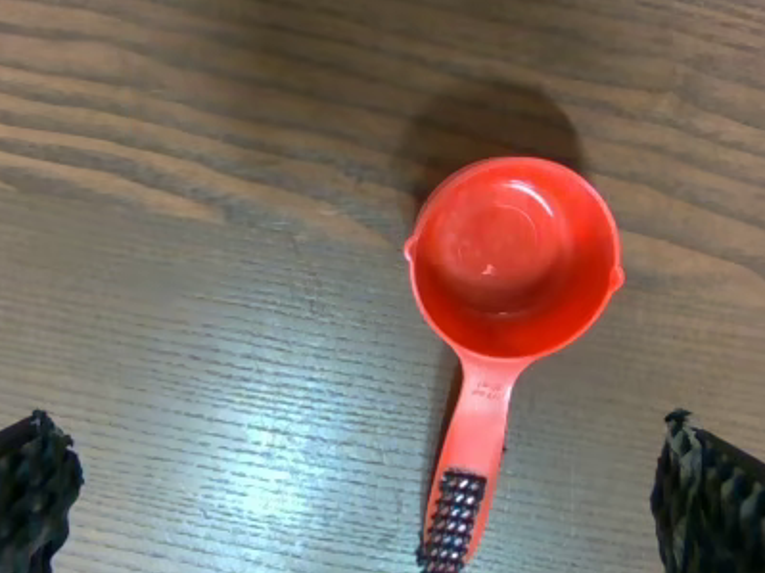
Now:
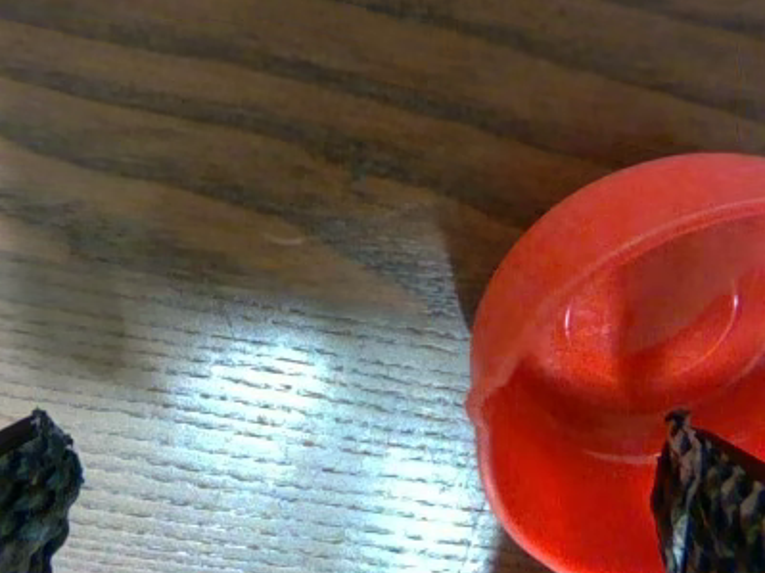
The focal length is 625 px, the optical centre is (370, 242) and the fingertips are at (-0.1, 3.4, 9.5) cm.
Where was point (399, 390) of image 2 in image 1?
[381, 291]
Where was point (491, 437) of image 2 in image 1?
[414, 267]
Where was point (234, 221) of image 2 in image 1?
[304, 203]
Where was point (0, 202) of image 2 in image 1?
[195, 194]
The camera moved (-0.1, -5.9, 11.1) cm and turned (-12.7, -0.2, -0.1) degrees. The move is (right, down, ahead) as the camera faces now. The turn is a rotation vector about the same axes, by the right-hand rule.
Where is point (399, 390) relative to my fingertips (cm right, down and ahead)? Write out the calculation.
In image 1: (381, 291)
Lens distortion: small
Corrected for the turn = (381, 291) rotated by (12.7, 0.2, 0.1) degrees = (383, 152)
Disparity in y = 152 - 390 = -238 px
Pixels from centre = 152 - 242 = -90 px
Depth = (focal length × move down - pixels from centre × move ahead) / disparity = (625 × (-5.9) - (-90) × 11.1) / (-238) = (-3687.5 - (-999)) / (-238) = -2688.5 / (-238) = 11.3 cm
Right of the camera = (x - centre x) × depth / focal length = (399 - 370) × 11.3 / 625 = 0.5 cm
Down from the camera = (y - centre y) × depth / focal length = (390 - 242) × 11.3 / 625 = 2.7 cm
From the fingertips = (right, down, depth) - fingertips = (0.5, 2.7, 11.3) - (-0.1, 3.4, 9.5) = (0.6, -0.7, 1.8) cm
Between the fingers? no
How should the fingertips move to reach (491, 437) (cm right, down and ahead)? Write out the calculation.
In image 1: (414, 267)
Lens distortion: small
Corrected for the turn = (414, 267) rotated by (12.7, 0.2, 0.1) degrees = (417, 127)
Disparity in y = 127 - 437 = -310 px
Pixels from centre = 127 - 242 = -115 px
Depth = (focal length × move down - pixels from centre × move ahead) / disparity = (625 × (-5.9) - (-115) × 11.1) / (-310) = (-3687.5 - (-1276.5)) / (-310) = -2411 / (-310) = 7.8 cm
Right of the camera = (x - centre x) × depth / focal length = (491 - 370) × 7.8 / 625 = 1.5 cm
Down from the camera = (y - centre y) × depth / focal length = (437 - 242) × 7.8 / 625 = 2.4 cm
From the fingertips = (right, down, depth) - fingertips = (1.5, 2.4, 7.8) - (-0.1, 3.4, 9.5) = (1.6, -1.0, -1.7) cm
Between the fingers? maybe
